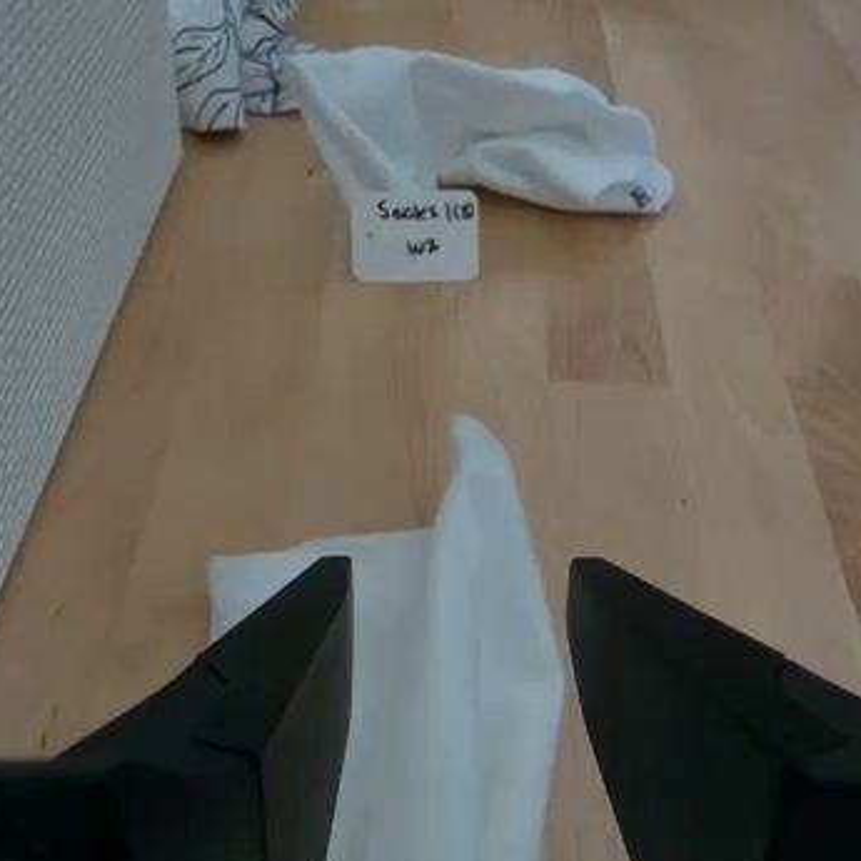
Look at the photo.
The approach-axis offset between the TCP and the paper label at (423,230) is 227 millimetres.
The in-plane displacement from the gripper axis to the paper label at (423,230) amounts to 1 millimetre right and 31 millimetres up.
